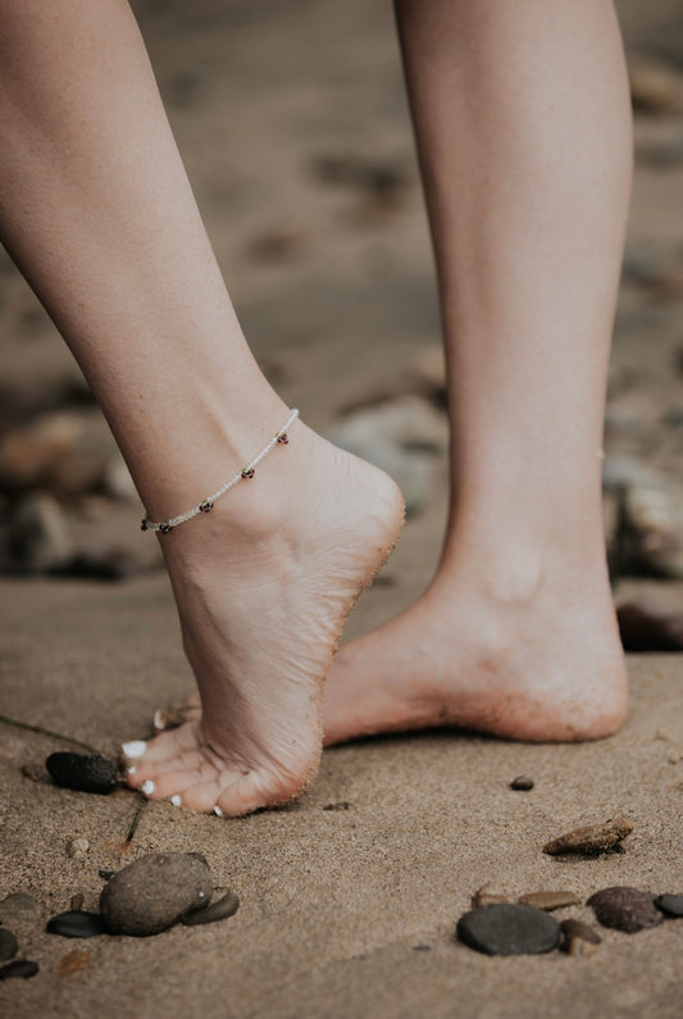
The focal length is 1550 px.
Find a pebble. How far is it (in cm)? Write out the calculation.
Location: (155, 892)
Edge pixels: (103, 917), (209, 869)
Span in the image = sqrt((209 - 103)^2 + (917 - 869)^2) = 116 px
Actual span ≈ 4.8 cm
Depth = focal length * actual span / span in the image = 1550 * 4.8 / 116 = 64.1 cm
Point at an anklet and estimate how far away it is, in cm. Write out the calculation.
Location: (226, 487)
Edge pixels: (141, 530), (297, 415)
Span in the image = sqrt((297 - 141)^2 + (530 - 415)^2) = 194 px
Actual span ≈ 8.9 cm
Depth = focal length * actual span / span in the image = 1550 * 8.9 / 194 = 71.1 cm
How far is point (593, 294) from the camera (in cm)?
79.0
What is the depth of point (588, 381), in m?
0.79
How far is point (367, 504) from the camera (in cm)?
75.4
